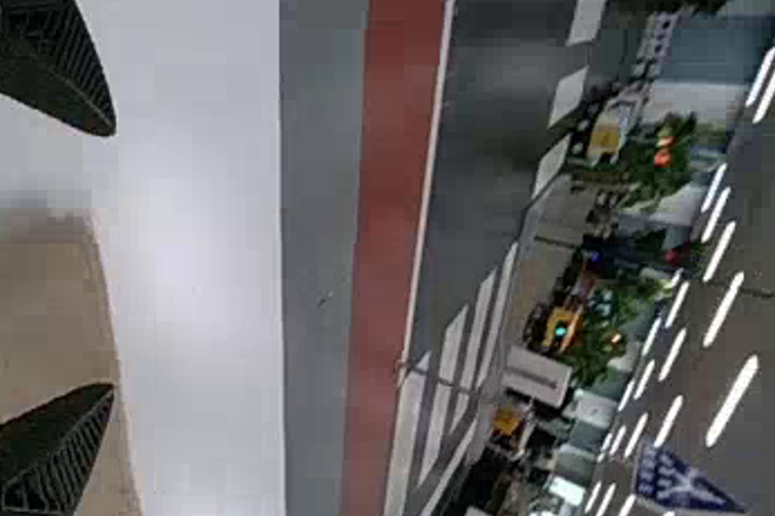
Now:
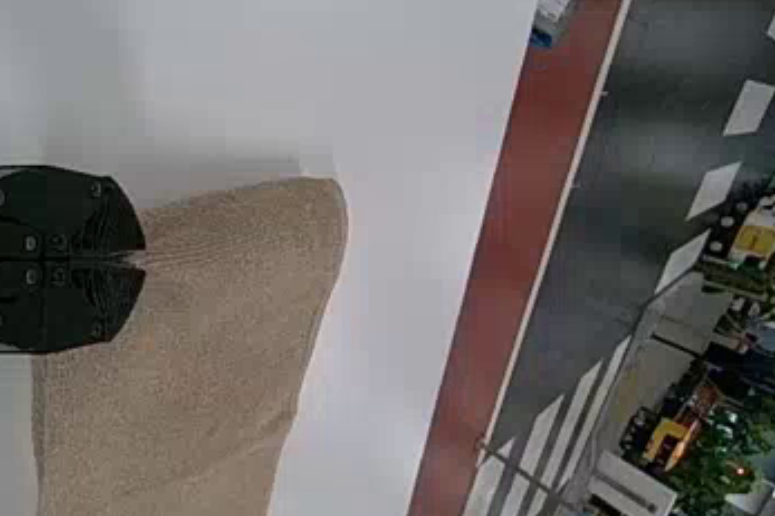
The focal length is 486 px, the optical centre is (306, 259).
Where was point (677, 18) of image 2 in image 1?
out of view
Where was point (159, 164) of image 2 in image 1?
out of view
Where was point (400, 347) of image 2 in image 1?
[215, 250]
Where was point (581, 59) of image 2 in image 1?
out of view
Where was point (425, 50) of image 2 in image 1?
out of view
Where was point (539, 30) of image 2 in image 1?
out of view
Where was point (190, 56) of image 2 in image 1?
out of view
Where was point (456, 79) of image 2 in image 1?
out of view
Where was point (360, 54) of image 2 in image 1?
out of view
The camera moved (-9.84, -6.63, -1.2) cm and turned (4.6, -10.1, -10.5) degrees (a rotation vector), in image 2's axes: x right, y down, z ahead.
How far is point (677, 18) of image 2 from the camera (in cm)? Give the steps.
In image 1: out of view, so can't triangulate
Depth ≈ 296.7 cm
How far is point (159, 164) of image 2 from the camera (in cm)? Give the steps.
In image 1: out of view, so can't triangulate
Depth ≈ 24.8 cm
